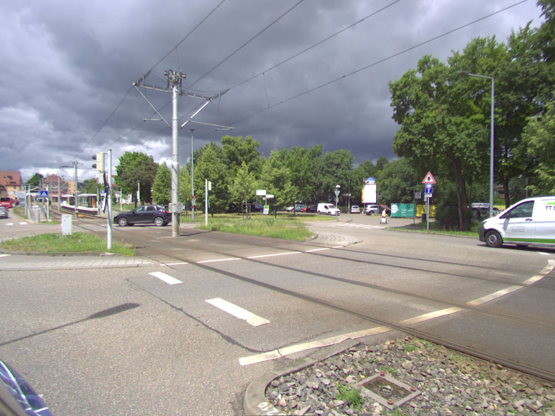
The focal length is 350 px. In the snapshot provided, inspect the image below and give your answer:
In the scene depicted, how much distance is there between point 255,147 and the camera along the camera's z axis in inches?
2402

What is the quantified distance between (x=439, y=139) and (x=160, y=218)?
69.5 feet

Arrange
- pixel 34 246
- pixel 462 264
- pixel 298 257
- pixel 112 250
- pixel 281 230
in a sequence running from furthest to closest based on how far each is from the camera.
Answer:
1. pixel 281 230
2. pixel 34 246
3. pixel 112 250
4. pixel 298 257
5. pixel 462 264

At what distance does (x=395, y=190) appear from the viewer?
1929 inches

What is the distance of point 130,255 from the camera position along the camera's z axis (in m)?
10.2

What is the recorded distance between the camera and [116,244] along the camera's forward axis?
1240 centimetres

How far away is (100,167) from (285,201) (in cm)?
3120

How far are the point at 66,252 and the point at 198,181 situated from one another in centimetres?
3505

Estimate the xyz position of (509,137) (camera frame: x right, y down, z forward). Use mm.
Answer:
(14993, -4419, 21900)

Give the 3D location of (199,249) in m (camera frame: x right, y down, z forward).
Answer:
(-2.60, 1.34, 11.72)

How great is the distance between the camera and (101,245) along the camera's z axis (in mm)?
12064

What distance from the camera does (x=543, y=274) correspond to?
21.7 ft

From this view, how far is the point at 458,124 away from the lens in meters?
24.1

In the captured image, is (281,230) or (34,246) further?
(281,230)

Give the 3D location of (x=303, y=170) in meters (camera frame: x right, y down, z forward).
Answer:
(3.76, -5.20, 49.57)

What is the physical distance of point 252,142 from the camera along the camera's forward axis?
60.4 m

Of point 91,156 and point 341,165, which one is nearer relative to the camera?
point 91,156

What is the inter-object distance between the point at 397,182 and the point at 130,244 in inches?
1554

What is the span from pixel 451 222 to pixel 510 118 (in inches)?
327

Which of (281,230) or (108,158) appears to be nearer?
(108,158)

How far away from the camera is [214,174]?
4540 centimetres

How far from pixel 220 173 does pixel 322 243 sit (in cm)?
3455

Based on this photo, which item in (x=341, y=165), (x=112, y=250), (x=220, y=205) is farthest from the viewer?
(x=341, y=165)
